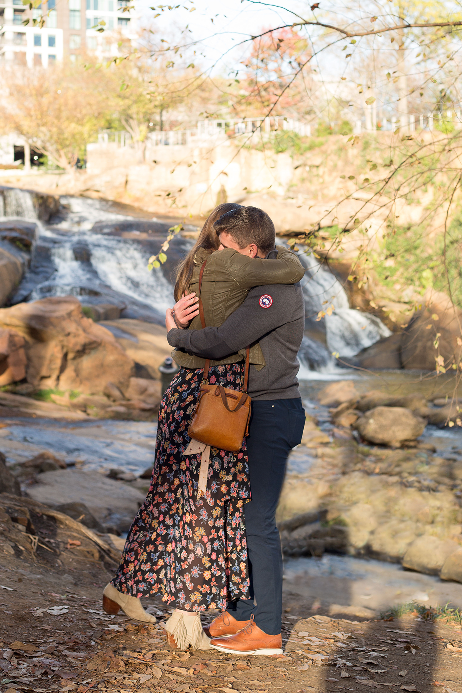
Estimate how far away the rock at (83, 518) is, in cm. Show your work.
Endpoints: (56, 506), (104, 531)
True size ~ 41.1 cm
Apparent size = sqrt((104 - 56)**2 + (531 - 506)**2) = 54 px
Focal length ~ 620 px
Distance from the camera = focal length * true size / apparent size = 620 * 41.1 / 54 = 471.9 cm
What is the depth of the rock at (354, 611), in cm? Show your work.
Endpoints: (328, 609), (376, 614)
True size ~ 33.6 cm
Apparent size = sqrt((376 - 328)**2 + (614 - 609)**2) = 48 px
Distance from the camera = focal length * true size / apparent size = 620 * 33.6 / 48 = 434.0 cm
